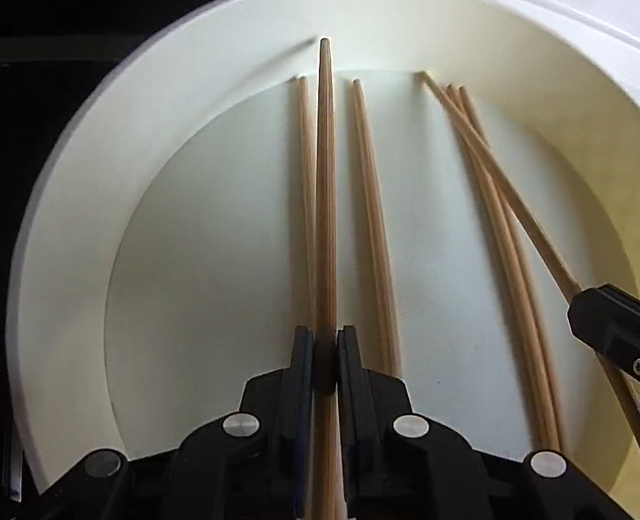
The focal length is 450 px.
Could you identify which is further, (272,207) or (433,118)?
(433,118)

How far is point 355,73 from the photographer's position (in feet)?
0.70

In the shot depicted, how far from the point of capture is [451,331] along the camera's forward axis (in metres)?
0.18

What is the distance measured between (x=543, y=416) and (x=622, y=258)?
0.349 feet

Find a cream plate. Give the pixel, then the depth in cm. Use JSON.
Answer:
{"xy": [64, 208], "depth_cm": 12.3}

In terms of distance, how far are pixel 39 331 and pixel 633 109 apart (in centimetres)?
26.7

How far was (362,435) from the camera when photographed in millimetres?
82

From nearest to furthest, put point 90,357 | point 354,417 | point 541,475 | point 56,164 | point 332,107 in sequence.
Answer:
point 541,475 < point 354,417 < point 56,164 < point 90,357 < point 332,107

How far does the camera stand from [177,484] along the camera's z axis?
0.212ft

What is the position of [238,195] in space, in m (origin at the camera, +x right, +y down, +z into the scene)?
(-0.034, -0.027, 0.182)

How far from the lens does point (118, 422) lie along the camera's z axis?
0.14 meters

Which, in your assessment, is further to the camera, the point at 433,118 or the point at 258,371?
the point at 433,118

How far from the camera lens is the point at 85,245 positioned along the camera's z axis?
0.460ft

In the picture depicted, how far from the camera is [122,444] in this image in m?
0.14

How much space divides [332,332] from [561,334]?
12.5cm

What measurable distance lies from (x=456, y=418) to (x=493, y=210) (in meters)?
0.10

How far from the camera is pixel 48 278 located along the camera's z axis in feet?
0.38

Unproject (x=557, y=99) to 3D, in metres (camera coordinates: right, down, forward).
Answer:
(0.127, -0.084, 0.203)
